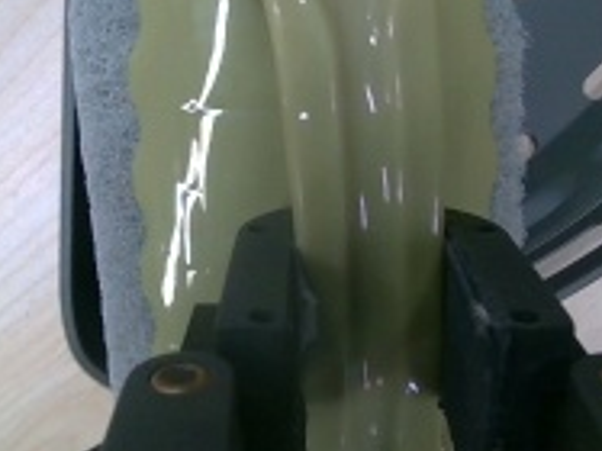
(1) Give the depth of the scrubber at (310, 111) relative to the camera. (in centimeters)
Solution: 8.9
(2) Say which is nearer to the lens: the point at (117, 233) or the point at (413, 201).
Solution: point at (413, 201)
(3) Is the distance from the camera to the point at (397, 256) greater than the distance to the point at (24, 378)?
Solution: no
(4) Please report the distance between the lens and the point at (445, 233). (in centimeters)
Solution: 9.7
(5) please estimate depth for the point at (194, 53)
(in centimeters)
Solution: 9.8
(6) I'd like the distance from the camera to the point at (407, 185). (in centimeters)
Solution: 9.3
